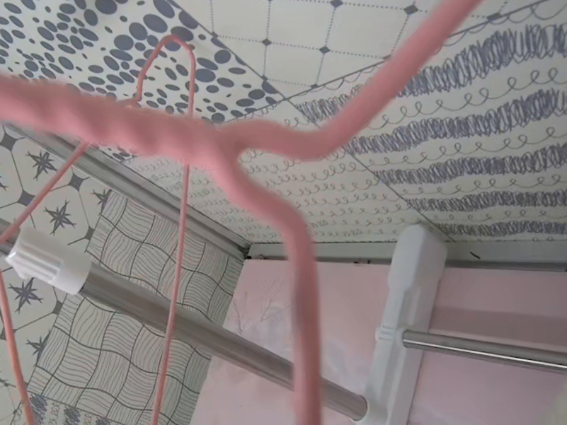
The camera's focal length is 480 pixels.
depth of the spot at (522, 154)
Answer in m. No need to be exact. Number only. 0.41
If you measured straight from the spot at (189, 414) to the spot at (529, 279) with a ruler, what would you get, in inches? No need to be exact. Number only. 22
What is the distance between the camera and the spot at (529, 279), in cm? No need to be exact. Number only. 50
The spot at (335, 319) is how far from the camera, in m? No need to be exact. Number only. 0.63
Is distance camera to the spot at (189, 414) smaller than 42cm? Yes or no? No.
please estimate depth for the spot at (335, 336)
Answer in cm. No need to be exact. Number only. 62
